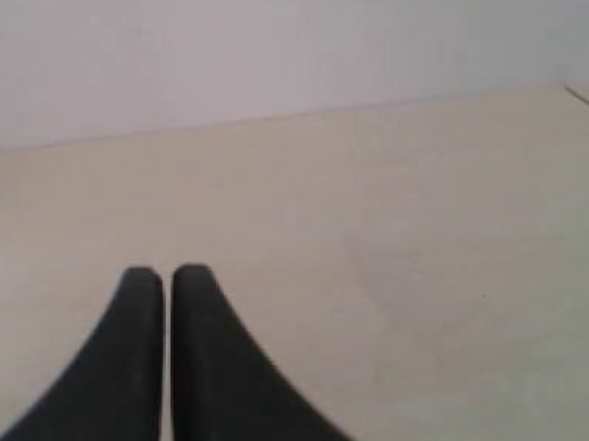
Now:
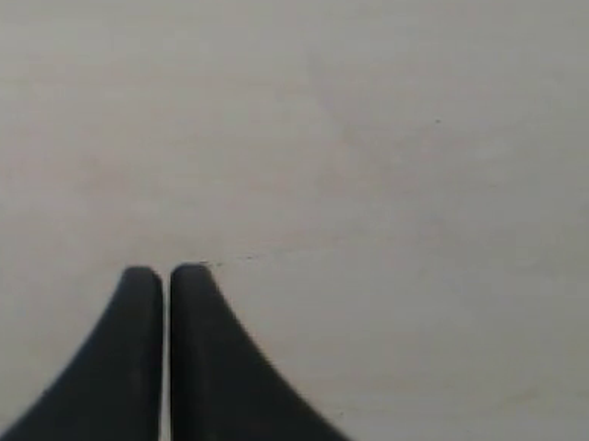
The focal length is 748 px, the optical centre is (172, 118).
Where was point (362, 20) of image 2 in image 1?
[393, 197]
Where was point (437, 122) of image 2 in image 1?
[484, 296]
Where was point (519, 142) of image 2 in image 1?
[571, 308]
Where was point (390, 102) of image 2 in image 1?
[433, 280]
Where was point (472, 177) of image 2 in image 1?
[529, 352]
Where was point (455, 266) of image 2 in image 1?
out of view
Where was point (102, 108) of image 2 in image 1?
hidden
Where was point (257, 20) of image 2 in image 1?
[291, 209]
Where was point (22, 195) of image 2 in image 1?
hidden
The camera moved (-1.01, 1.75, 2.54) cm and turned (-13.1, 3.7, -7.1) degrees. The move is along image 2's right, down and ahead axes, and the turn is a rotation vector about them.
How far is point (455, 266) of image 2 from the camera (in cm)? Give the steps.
Same point in image 1: out of view, so can't triangulate
Depth: about 34.6 cm
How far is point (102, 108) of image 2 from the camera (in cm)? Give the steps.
Same point in image 1: hidden, so can't triangulate
Depth: about 43.9 cm
